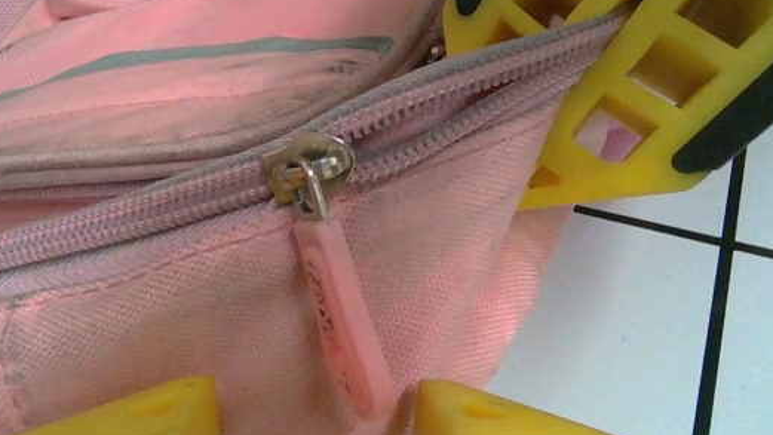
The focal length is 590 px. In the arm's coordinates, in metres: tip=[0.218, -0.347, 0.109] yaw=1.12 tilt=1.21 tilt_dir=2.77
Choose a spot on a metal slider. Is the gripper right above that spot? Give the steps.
Metal slider: at (310, 169)
Spot straight below the gripper: (316, 408)
Gap right in the image ≈ 0.006 m
Gap up in the image ≈ 0.021 m
Image right, in the arm's axes = (cos(yaw), sin(yaw)) = (cos(1.12), sin(1.12)) = (0.436, 0.900)
Image up, in the arm's axes = (-sin(yaw), cos(yaw)) = (-0.900, 0.436)
Move = gap right * image right + gap up * image up = 0.006 * (0.436, 0.900) + 0.021 * (-0.900, 0.436) = (-0.016, 0.015) m
Target = tip + move = (0.218, -0.347) + (-0.016, 0.015) = (0.202, -0.332) m
Distance to move = sqrt((-0.016)^2 + 0.015^2) = 0.022 m
Lined up (within 0.02 m)? 0.022 >= 0.02, so no
